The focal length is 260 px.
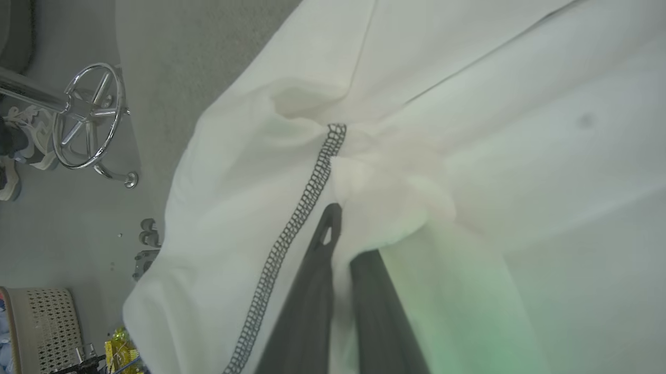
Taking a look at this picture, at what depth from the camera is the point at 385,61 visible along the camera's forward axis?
0.123 metres

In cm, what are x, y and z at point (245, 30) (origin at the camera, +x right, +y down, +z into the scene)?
(-5.6, -10.1, 16.6)

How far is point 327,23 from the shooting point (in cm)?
13.0

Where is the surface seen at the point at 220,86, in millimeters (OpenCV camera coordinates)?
(-75, -67, 173)

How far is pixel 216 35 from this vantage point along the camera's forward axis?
17.6 centimetres

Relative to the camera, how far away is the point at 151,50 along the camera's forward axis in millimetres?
203

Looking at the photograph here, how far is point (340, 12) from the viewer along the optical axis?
129mm

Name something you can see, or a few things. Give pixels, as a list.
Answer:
- basket [41,330]
- garment [523,129]

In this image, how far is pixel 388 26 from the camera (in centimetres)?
12.2

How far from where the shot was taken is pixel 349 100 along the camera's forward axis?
5.05 inches

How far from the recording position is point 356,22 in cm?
12.7
